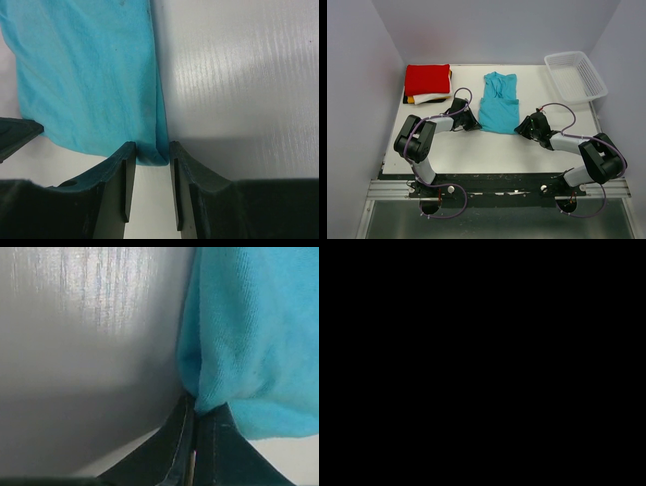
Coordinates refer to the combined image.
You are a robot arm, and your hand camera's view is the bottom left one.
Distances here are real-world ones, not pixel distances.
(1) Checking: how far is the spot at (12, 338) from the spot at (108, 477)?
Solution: 1.7 inches
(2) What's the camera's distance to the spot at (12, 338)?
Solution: 4.1 inches
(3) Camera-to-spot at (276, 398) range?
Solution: 6.3 inches
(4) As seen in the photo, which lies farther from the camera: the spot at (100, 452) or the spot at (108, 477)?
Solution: the spot at (100, 452)
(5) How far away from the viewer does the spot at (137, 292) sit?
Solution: 4.6 inches
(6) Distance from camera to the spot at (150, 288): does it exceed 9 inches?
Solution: no
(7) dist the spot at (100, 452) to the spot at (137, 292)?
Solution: 2.1 inches
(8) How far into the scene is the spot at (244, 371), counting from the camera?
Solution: 5.1 inches
